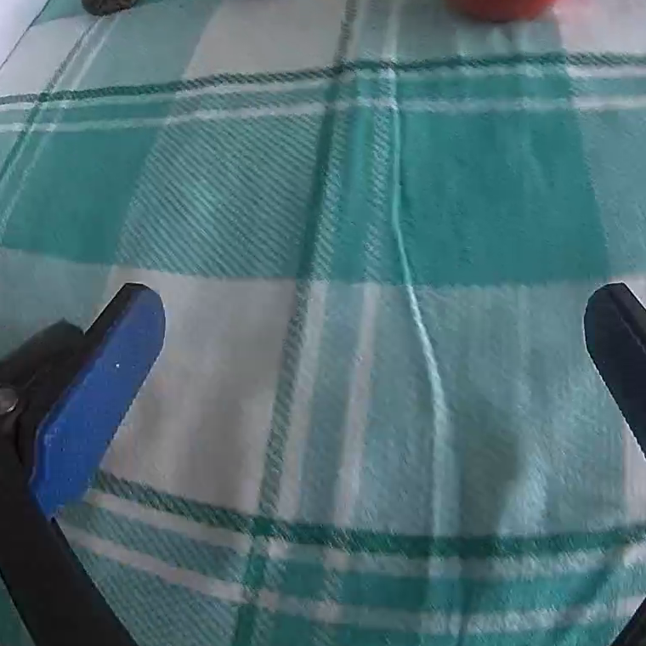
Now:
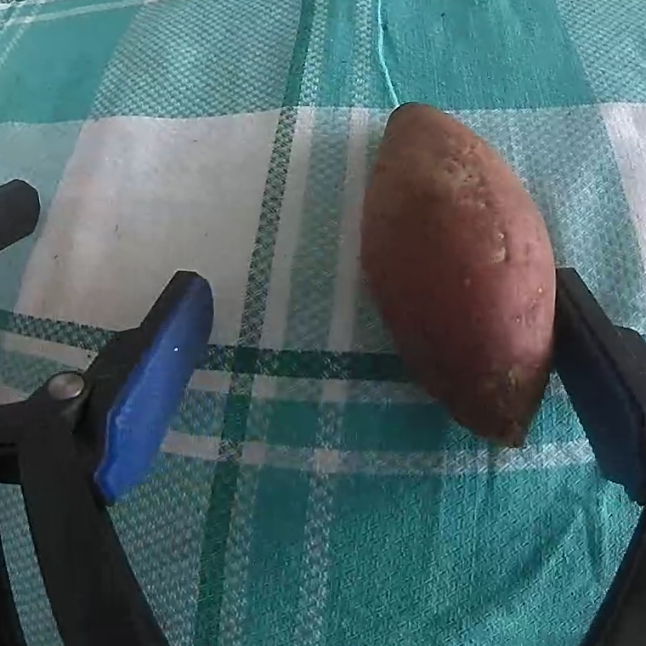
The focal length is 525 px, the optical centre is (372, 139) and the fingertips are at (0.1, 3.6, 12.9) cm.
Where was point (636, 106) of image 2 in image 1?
out of view
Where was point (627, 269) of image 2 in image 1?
[609, 464]
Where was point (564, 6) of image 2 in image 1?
[591, 146]
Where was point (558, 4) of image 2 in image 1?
[584, 144]
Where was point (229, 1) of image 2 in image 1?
[244, 135]
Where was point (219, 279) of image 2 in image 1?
[239, 454]
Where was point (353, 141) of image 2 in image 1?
[364, 323]
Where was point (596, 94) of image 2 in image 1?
[611, 264]
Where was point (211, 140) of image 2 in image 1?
[229, 306]
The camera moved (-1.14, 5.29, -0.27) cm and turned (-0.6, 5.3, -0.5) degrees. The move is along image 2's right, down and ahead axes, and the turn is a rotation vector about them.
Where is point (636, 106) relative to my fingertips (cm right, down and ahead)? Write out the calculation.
Same point in image 1: out of view, so can't triangulate
Depth ≈ 15.3 cm
Right of the camera ≈ 8.5 cm
Down from the camera ≈ -1.1 cm
Offset = (right, down, depth) - fingertips = (8.5, -1.1, 15.3) - (0.1, 3.6, 12.9) = (8.4, -4.7, 2.4) cm
If I closed now, would that point be between the fingertips? no
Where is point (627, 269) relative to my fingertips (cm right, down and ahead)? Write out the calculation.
Same point in image 1: (609, 464)
Lens distortion: too large to triangulate
Depth ≈ 11.9 cm
Right of the camera ≈ 6.5 cm
Down from the camera ≈ 3.3 cm
Offset = (right, down, depth) - fingertips = (6.5, 3.3, 11.9) - (0.1, 3.6, 12.9) = (6.4, -0.3, -1.0) cm
If I closed now, would that point be between the fingertips? no
